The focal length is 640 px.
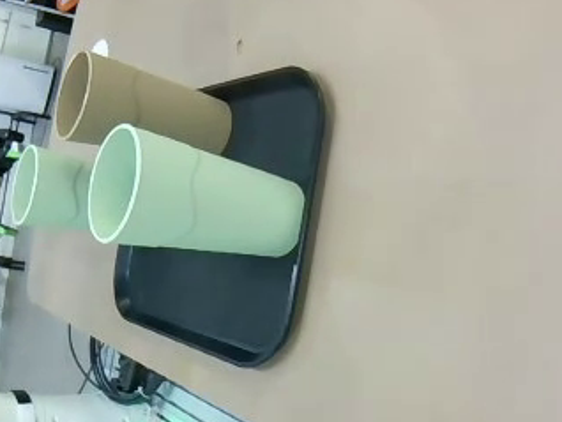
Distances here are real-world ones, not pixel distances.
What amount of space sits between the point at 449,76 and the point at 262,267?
232mm

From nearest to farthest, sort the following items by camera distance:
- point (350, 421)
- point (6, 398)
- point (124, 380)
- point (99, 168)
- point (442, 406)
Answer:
point (442, 406), point (350, 421), point (99, 168), point (6, 398), point (124, 380)

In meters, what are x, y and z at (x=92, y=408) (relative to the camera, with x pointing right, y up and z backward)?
(-0.297, -0.311, -0.948)

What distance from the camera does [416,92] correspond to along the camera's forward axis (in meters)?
0.456

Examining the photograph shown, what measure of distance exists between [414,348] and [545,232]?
11.9 cm

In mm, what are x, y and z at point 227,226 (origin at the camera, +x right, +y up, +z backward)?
(-40, -12, -475)

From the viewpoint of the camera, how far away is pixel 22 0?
3308 millimetres

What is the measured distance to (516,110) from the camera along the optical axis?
386 millimetres

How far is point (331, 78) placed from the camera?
0.532 m

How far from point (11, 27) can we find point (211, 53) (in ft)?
12.609

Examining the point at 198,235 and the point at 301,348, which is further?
the point at 301,348

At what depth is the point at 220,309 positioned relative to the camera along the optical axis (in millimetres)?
598

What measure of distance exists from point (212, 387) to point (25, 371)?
349.4cm

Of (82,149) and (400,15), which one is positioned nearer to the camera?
(400,15)

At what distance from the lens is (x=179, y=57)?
29.97 inches

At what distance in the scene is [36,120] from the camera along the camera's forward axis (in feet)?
13.274

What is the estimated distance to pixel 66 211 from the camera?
2.130 ft

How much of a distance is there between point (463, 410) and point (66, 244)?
739 mm

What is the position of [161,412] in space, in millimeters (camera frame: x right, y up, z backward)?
(-180, -306, -930)

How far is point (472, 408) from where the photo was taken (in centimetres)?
36.8

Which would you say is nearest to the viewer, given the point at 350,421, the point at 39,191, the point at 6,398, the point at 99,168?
the point at 350,421

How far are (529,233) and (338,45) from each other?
24.7cm

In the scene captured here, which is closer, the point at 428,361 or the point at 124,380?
the point at 428,361
